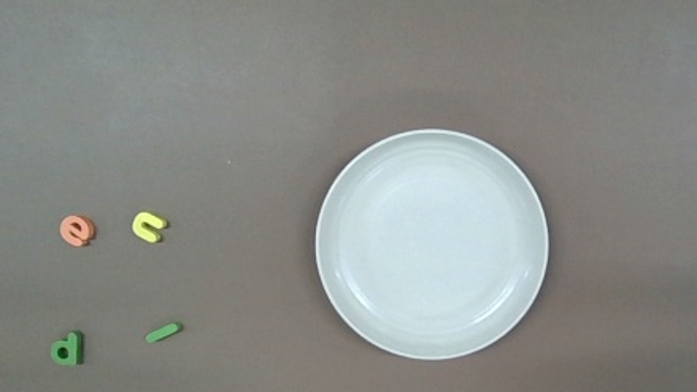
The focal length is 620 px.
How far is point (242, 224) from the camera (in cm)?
54.5
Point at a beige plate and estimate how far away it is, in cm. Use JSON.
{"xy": [431, 243], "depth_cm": 54.4}
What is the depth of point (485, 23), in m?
0.512
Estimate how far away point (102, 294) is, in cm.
55.9
